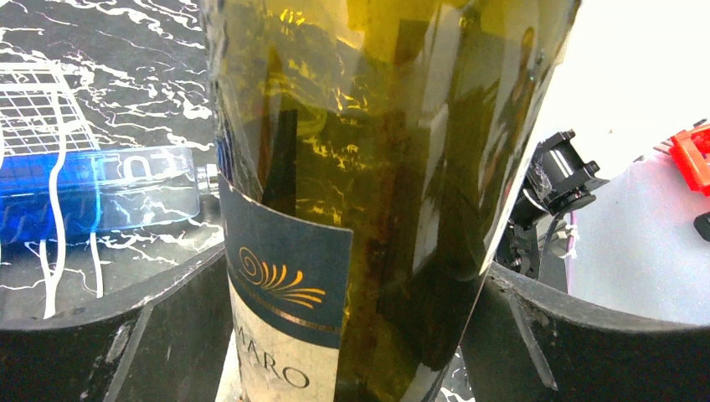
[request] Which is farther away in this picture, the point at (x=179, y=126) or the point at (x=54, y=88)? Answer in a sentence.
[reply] Of the point at (x=179, y=126) and the point at (x=54, y=88), the one sitting further away is the point at (x=179, y=126).
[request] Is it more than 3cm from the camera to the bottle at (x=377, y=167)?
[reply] yep
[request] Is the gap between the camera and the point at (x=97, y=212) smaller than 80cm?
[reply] yep
